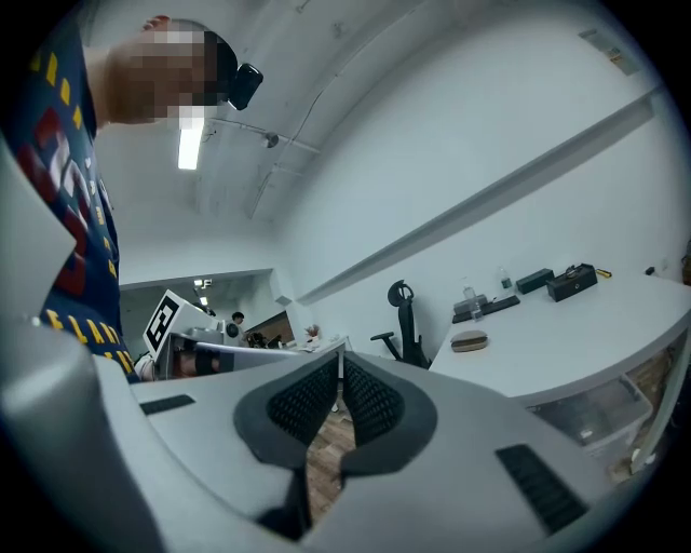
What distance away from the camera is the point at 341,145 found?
1577 mm

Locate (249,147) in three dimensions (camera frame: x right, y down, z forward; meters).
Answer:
(-1.176, -1.566, 1.570)

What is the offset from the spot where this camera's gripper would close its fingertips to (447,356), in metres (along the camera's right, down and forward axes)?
(0.455, 0.313, 0.484)

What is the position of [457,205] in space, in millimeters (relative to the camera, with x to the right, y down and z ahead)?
(798, -472, 968)

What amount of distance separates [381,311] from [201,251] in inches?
105.10

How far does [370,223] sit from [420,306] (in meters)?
0.879

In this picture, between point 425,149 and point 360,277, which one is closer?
point 425,149

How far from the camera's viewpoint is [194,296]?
3.828 metres

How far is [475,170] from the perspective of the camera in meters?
0.810

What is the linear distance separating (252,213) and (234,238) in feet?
1.721

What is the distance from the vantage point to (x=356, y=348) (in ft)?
6.317

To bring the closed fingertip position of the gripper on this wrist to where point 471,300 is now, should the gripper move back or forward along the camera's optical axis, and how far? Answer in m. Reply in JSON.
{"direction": "forward", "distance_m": 0.668}

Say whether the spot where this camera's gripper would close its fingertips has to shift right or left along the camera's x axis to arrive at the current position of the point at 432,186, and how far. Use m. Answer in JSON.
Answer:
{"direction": "right", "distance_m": 0.663}

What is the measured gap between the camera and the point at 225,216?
7.771ft

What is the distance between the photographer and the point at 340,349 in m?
2.024

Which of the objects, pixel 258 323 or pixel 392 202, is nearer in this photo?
pixel 392 202

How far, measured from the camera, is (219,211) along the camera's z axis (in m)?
2.325

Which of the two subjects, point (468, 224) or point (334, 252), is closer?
point (468, 224)

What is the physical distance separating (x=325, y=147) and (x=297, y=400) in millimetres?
2363

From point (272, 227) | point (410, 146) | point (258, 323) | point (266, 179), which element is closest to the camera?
point (410, 146)

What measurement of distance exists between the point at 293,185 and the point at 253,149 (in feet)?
2.612

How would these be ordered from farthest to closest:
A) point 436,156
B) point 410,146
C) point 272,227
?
point 272,227 > point 410,146 > point 436,156

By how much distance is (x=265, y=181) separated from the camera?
2016 mm

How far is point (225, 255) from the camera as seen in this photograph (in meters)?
2.211

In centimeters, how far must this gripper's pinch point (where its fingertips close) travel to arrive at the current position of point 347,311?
193.7

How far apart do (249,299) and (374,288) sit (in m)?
4.110

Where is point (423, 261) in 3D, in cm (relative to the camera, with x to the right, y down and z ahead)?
(67.6, -9.1, 130.1)
